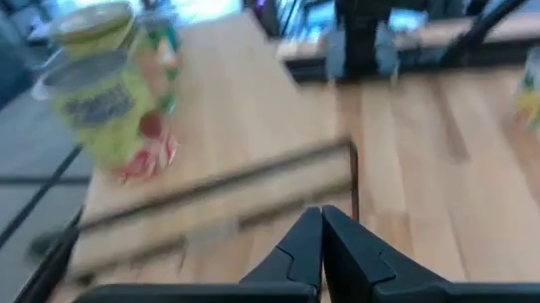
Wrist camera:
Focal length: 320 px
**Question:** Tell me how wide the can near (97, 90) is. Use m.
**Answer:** around 0.059 meters

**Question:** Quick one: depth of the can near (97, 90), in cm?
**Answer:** around 20.5 centimeters

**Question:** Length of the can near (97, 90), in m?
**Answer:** around 0.100 meters

